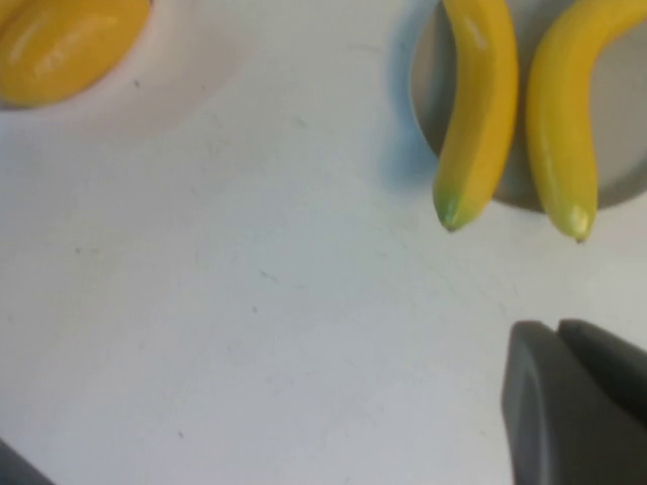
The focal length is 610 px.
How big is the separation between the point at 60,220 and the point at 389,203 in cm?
22.3

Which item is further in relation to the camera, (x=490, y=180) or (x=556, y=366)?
(x=490, y=180)

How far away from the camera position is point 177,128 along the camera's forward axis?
42.6cm

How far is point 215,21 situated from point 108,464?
308 mm

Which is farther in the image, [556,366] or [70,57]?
[70,57]

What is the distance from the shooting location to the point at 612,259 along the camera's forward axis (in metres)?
0.40

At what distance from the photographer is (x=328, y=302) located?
399mm

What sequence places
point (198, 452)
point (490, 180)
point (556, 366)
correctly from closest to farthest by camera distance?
1. point (556, 366)
2. point (490, 180)
3. point (198, 452)

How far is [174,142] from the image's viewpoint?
424mm

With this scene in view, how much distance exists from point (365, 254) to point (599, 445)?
33.0cm

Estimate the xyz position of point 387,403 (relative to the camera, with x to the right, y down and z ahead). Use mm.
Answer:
(41, 93, 386)

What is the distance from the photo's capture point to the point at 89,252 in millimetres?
413

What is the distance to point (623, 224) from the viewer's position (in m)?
0.40

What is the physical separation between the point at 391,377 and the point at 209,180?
0.18 m

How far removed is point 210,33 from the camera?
439 mm

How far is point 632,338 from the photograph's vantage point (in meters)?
0.39

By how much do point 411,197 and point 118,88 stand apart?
0.22 m

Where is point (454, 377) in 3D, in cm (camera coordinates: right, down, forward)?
(8.3, 7.7, 38.7)

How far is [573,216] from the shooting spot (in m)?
0.36

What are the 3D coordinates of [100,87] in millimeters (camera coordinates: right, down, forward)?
(-154, -117, 431)

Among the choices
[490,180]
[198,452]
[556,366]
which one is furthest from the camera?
[198,452]

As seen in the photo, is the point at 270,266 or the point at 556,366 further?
the point at 270,266

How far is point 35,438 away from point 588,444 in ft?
1.29
